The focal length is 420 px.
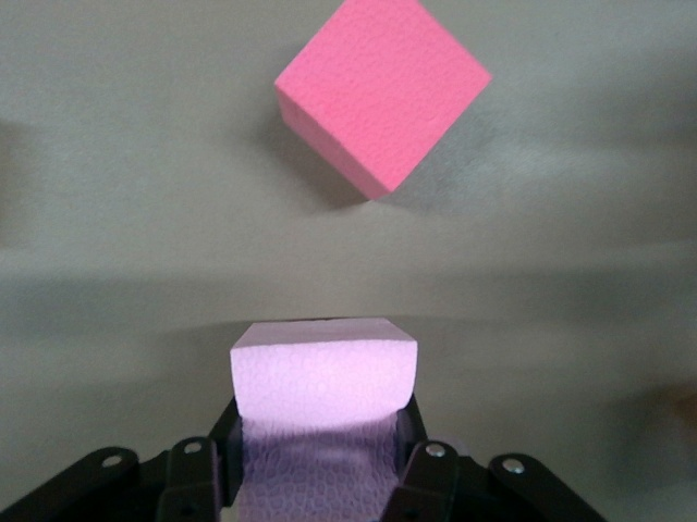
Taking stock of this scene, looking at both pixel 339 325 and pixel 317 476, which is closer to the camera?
pixel 317 476

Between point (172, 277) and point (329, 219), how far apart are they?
0.085 metres

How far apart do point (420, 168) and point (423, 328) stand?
0.283ft

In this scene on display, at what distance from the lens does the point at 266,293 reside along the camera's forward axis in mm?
219

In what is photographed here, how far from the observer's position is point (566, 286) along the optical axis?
0.237 meters

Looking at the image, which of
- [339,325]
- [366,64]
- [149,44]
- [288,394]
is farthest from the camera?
[149,44]

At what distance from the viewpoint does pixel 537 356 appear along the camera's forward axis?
23.9cm

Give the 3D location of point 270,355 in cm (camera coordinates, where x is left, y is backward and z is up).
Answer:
(2.5, -13.2, -2.8)

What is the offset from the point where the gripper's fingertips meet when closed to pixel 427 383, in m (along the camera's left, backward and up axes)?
(-0.052, -0.069, -0.003)

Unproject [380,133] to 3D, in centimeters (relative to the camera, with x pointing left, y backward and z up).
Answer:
(-1.1, -16.0, 5.0)

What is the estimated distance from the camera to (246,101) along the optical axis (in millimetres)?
210

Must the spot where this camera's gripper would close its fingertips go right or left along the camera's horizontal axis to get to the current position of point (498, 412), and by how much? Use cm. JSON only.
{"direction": "right", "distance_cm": 9.4}

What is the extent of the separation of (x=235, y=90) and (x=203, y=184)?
49 mm

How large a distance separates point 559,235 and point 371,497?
6.82 inches

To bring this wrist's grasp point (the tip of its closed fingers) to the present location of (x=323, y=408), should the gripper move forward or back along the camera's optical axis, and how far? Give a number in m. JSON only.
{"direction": "back", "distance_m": 0.030}

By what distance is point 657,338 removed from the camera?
0.808 ft

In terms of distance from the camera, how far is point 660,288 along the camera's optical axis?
0.799ft

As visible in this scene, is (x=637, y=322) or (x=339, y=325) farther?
(x=637, y=322)

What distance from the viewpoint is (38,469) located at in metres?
0.214

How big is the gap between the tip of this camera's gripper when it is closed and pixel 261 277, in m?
0.086

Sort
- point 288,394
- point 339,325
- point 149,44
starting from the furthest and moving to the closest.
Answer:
point 149,44 > point 339,325 > point 288,394

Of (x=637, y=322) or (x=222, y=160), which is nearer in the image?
(x=222, y=160)

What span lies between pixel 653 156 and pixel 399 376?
0.208m

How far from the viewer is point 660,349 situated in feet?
0.811

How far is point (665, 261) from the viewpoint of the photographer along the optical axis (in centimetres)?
24.2

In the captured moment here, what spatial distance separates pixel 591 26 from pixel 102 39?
0.250m

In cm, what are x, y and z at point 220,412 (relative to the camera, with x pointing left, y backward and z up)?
(6.9, -22.2, -7.8)
